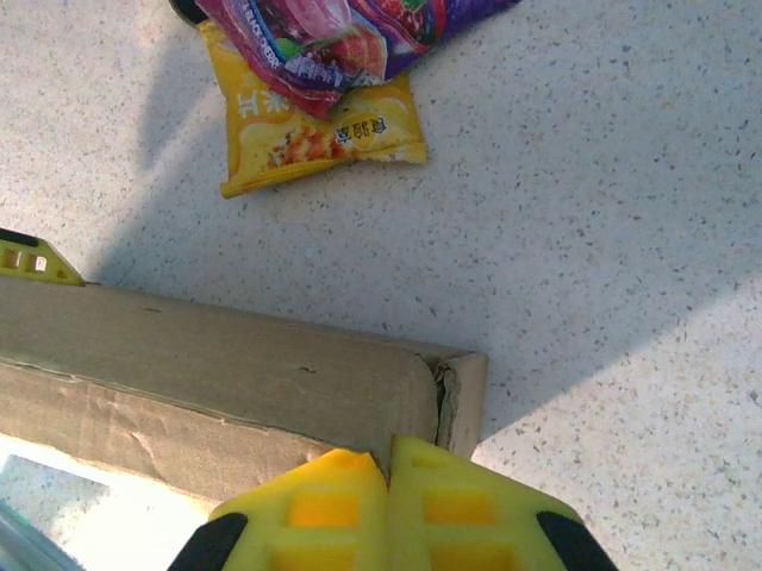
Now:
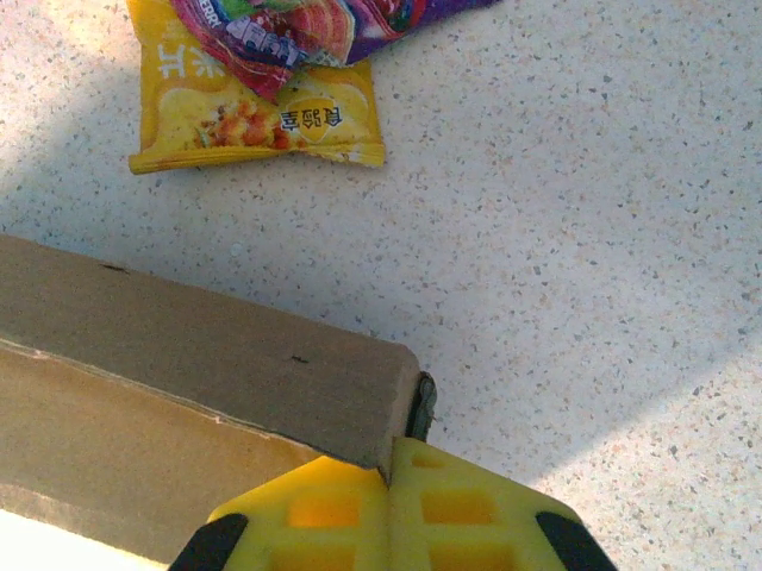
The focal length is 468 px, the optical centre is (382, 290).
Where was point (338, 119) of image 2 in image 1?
[383, 127]
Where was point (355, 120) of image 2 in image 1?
[398, 126]
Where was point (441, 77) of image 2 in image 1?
[470, 78]
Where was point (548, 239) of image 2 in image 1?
[587, 203]
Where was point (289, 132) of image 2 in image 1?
[344, 144]
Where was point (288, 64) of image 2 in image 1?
[336, 86]
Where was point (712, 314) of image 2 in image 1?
out of view
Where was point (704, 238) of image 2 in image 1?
[751, 177]
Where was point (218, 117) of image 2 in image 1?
[286, 141]
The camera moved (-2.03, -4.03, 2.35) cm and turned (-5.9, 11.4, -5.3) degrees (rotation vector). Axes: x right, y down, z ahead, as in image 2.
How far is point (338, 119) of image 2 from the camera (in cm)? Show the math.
Same point in image 1: (383, 127)
Lens distortion: small
Without the rotation = (383, 127) rotated by (5.9, -11.4, 5.3) degrees = (305, 64)
Shift in y = 64 − 119 = -55 px
Pixels from centre = 64 − 290 = -226 px
Depth = (focal length × move down − pixels from centre × move ahead) ÷ shift = (468 × (-4.03) − (-226) × 2.35) ÷ (-55) = (-1886.04 − (-531.1)) ÷ (-55) = -1354.94 ÷ (-55) = 24.6 cm
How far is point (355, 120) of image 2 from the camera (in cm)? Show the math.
Same point in image 1: (398, 126)
Lens distortion: small
Without the rotation = (398, 126) rotated by (5.9, -11.4, 5.3) degrees = (321, 65)
Shift in y = 65 − 120 = -55 px
Pixels from centre = 65 − 290 = -225 px
Depth = (focal length × move down − pixels from centre × move ahead) ÷ shift = (468 × (-4.03) − (-225) × 2.35) ÷ (-55) = (-1886.04 − (-528.75)) ÷ (-55) = -1357.29 ÷ (-55) = 24.7 cm
